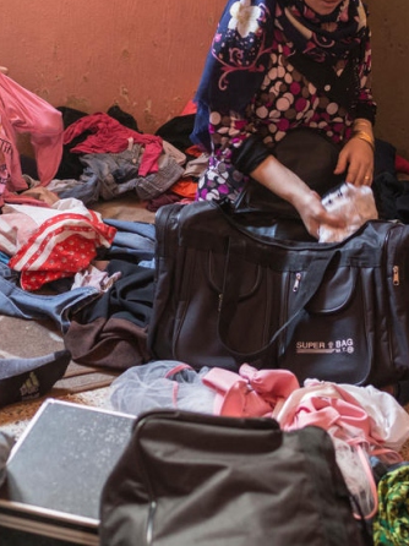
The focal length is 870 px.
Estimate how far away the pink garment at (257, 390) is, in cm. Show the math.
Edges: (202, 383), (299, 383)
Actual size ≈ 26.0 cm
Apparent size = 299 − 202 = 97 px
Distance = focal length × actual size / apparent size = 870 × 26.0 / 97 = 233.2 cm
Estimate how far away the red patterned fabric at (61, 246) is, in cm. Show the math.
Edges: (23, 288), (97, 213)
Actual size ≈ 35.7 cm
Apparent size = √((97 − 23)² + (288 − 213)²) = 105 px
Distance = focal length × actual size / apparent size = 870 × 35.7 / 105 = 295.8 cm
